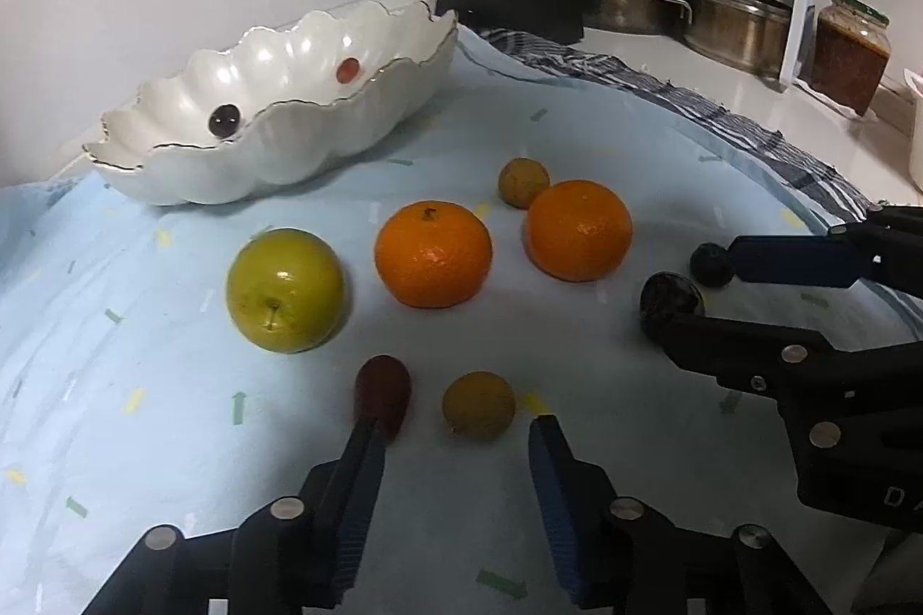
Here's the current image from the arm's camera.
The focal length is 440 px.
[request] The arm nudges the green apple directly toward the small brown fruit at column 480, row 404. In which image direction does the green apple move, left or right?
[reply] right
[request] If this photo were rotated 360 degrees, which side would the green apple be on, left or right?
[reply] left
[request] Pushing the pale blue cloth at column 605, row 114 from its left side in the image, would it travel toward the middle or the edge of the photo?
[reply] the edge
[request] A case fits the green apple snugly. Would there be room to spare if the small brown fruit at column 480, row 404 were put in it instead?
[reply] yes
